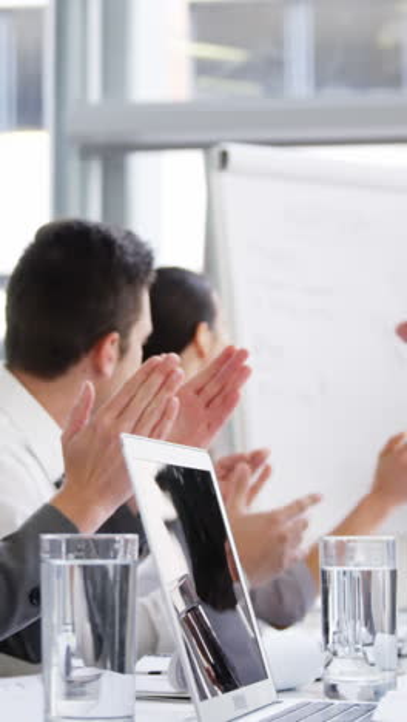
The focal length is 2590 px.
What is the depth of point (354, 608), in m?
2.235
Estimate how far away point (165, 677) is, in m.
2.346
